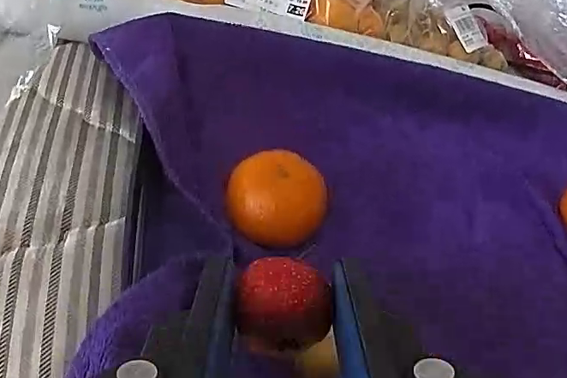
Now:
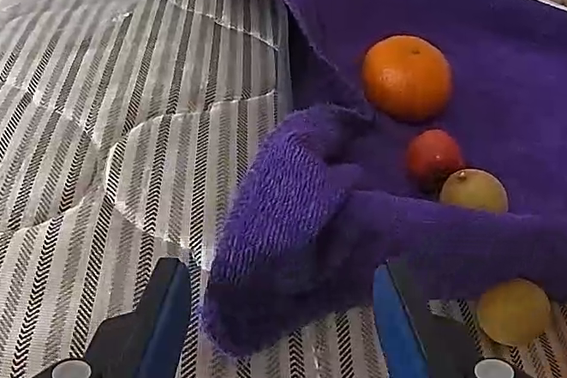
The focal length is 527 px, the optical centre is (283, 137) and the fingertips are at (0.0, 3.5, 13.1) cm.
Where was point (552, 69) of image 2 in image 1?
[460, 147]
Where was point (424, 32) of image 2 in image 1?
[308, 129]
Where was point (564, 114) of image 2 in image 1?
[468, 204]
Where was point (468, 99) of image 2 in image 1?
[360, 194]
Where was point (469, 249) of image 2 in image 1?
out of view
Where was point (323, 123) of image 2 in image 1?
[166, 285]
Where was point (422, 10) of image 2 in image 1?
[314, 93]
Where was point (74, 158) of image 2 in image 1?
out of view
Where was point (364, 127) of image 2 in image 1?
[222, 265]
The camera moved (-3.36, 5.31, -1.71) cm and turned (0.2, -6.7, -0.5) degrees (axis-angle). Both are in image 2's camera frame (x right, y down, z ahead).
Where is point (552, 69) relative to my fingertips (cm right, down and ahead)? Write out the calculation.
Same point in image 1: (460, 147)
Lens distortion: too large to triangulate
Depth by eye ≈ 31.3 cm
Right of the camera ≈ 17.8 cm
Down from the camera ≈ -4.5 cm
Offset = (right, down, depth) - fingertips = (17.8, -4.5, 31.3) - (0.0, 3.5, 13.1) = (17.8, -8.0, 18.2) cm
Between the fingers? no
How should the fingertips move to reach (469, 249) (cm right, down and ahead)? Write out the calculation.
Same point in image 1: out of view, so can't triangulate
Depth by eye ≈ 15.6 cm
Right of the camera ≈ 5.9 cm
Down from the camera ≈ 3.5 cm
Offset = (right, down, depth) - fingertips = (5.9, 3.5, 15.6) - (0.0, 3.5, 13.1) = (5.9, 0.0, 2.5) cm
Between the fingers? no
